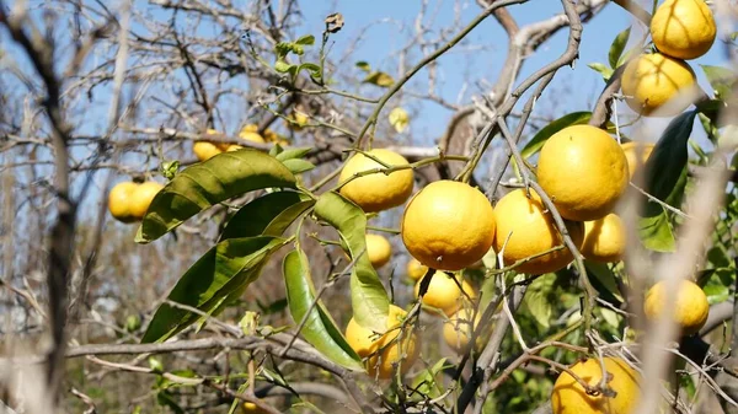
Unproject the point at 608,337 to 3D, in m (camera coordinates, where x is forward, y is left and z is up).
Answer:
(1.76, -0.54, -0.29)

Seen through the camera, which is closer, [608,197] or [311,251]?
[608,197]

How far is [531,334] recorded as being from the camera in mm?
1857

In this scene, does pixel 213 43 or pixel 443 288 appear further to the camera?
pixel 213 43

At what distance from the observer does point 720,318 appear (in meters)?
1.31

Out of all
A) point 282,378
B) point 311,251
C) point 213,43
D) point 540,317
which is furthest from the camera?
point 311,251

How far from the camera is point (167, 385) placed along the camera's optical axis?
1282 mm

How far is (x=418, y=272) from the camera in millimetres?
1860

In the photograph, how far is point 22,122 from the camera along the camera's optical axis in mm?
1958

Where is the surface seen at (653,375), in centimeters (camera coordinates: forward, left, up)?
(31, -11, -7)

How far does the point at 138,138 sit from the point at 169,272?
13.1 feet

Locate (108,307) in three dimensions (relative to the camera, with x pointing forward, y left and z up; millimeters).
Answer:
(5105, 1689, -655)

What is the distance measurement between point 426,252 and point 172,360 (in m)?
2.64

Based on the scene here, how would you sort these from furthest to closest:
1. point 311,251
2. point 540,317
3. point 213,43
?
point 311,251, point 213,43, point 540,317

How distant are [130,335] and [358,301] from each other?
1.19m

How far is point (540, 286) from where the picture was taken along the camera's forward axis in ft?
4.57

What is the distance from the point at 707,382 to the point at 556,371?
14cm

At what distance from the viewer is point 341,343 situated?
0.69 m

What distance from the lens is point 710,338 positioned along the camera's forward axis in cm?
185

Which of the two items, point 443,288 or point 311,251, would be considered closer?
point 443,288

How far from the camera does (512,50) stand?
157 cm

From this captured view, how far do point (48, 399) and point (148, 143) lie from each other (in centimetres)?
161

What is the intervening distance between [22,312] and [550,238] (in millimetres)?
1415
